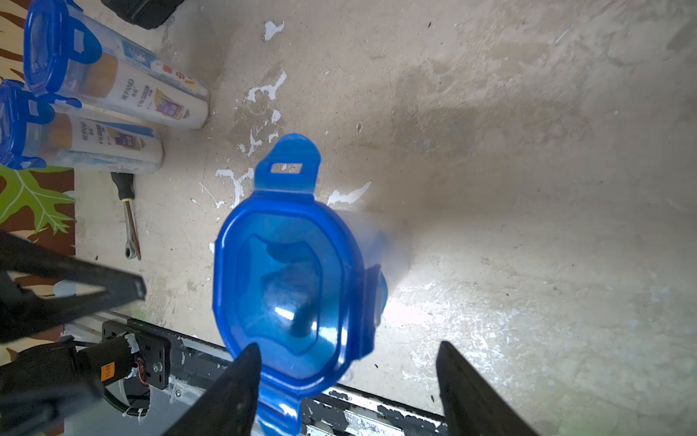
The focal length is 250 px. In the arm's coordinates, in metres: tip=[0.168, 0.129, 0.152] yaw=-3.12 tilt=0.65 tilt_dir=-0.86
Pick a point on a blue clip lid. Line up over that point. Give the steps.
Blue clip lid: pixel (294, 283)
Going straight down, the gripper lands at: (348, 357)
Error right in the image ≈ -0.024 m
Error up in the image ≈ 0.025 m
Image right, in the arm's axes = (cos(yaw), sin(yaw)) = (cos(-3.12), sin(-3.12)) = (-1.000, -0.022)
Image up, in the arm's axes = (-sin(yaw), cos(yaw)) = (0.022, -1.000)
Move = error right * image right + error up * image up = -0.024 * (-1.000, -0.022) + 0.025 * (0.022, -1.000) = (0.025, -0.024) m
New position = tip + move = (0.168, 0.129) + (0.025, -0.024) = (0.193, 0.105) m
Distance to move = sqrt(0.025^2 + (-0.024)^2) = 0.035 m
Lined up before moving (within 0.02 m)? 0.035 >= 0.02, so no
